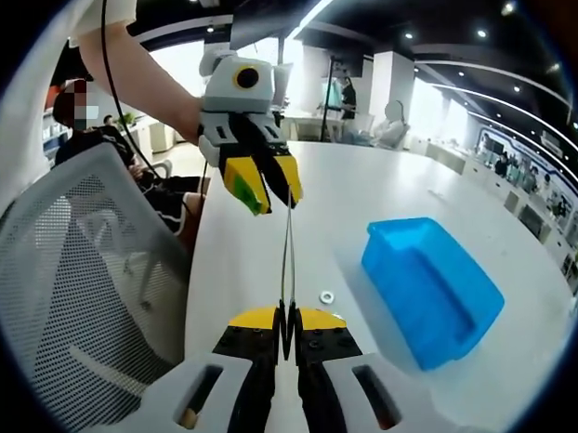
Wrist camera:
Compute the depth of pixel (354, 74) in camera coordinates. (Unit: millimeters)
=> approx. 1413 millimeters
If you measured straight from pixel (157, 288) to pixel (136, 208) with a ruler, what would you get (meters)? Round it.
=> approx. 0.12 meters
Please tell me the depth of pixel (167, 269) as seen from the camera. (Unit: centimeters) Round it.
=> approx. 25 centimeters
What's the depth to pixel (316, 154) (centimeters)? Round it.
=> approx. 61 centimeters
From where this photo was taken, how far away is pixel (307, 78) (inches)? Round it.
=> approx. 107 inches
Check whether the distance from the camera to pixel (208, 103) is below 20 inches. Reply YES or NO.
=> YES
